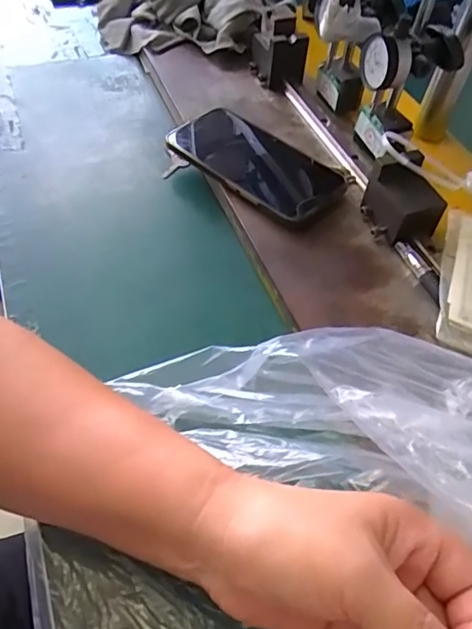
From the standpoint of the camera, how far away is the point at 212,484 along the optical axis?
23.0 cm

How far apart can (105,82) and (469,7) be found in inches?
14.92

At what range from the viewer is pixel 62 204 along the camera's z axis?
1.509 ft

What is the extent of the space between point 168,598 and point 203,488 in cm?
8.4

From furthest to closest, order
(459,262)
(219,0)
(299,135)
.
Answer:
(219,0)
(299,135)
(459,262)

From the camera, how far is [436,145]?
50.3 cm

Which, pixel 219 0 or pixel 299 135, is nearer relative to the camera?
pixel 299 135

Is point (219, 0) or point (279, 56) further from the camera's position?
point (219, 0)

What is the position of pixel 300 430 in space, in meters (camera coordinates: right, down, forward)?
(0.037, 0.066, 0.291)

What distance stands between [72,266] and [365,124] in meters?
0.290

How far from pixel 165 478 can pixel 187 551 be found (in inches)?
1.29

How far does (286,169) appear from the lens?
22.24 inches

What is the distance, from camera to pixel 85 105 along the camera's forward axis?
553 mm

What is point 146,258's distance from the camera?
1.402ft

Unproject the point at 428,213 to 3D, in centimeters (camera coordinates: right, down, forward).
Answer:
(14.8, -7.8, 39.2)

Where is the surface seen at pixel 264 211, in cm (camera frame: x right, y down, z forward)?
(2.4, -8.5, 42.1)

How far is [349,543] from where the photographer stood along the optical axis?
0.670 feet

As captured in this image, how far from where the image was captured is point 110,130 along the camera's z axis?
1.706ft

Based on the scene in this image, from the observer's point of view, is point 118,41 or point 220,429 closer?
point 220,429

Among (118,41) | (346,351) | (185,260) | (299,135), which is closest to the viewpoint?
(346,351)

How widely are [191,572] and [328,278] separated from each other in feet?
0.738

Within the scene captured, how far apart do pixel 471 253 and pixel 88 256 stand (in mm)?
304

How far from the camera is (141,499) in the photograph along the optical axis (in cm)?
23.1
